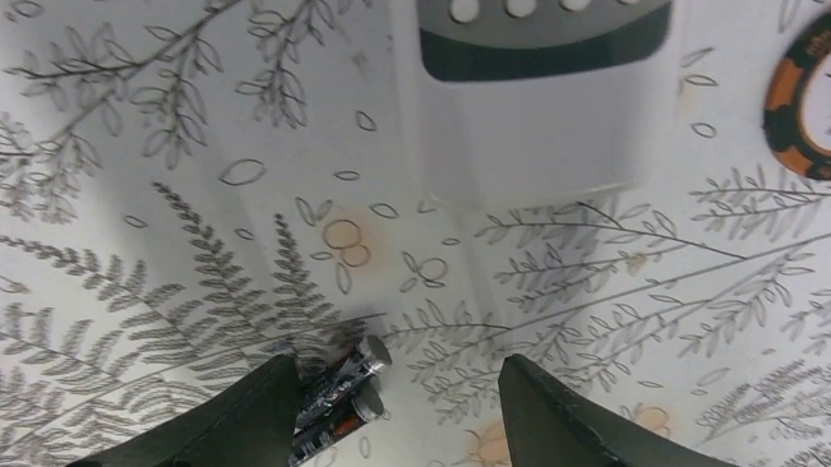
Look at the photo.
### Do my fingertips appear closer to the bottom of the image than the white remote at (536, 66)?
yes

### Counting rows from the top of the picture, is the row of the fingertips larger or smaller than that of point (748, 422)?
smaller

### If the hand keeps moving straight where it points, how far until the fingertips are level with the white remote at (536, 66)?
16 mm

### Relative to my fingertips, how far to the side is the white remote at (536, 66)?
right: 26 mm

